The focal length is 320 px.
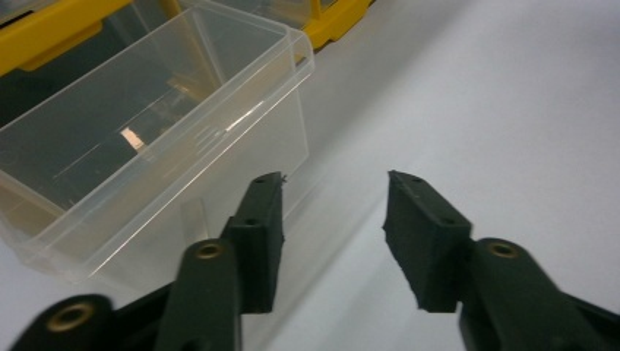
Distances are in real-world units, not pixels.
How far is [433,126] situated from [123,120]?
0.200 m

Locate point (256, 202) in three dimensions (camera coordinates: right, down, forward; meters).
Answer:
(-0.014, 0.007, 0.086)

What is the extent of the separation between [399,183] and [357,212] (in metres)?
0.102

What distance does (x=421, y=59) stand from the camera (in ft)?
0.875

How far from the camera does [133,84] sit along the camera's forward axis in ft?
0.587

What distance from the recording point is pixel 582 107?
0.697 feet

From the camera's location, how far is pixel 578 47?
245 millimetres

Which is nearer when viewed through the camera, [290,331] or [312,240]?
[290,331]

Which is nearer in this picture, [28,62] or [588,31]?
[28,62]

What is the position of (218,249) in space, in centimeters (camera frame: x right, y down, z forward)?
(-2.0, 1.6, 7.1)

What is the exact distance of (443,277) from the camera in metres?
0.074

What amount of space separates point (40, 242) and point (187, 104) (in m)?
0.145

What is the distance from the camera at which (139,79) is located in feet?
0.591

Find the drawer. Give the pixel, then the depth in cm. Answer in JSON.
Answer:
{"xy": [146, 132], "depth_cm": 20.0}

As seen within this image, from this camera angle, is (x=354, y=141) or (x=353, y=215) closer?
(x=353, y=215)

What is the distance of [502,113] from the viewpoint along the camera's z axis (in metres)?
0.220

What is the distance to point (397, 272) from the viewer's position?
0.169 meters

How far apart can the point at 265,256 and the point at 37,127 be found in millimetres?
149
